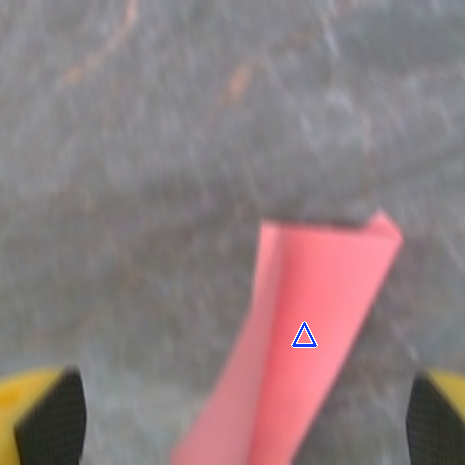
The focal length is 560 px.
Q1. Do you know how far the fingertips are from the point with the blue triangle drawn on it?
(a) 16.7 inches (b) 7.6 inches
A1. b

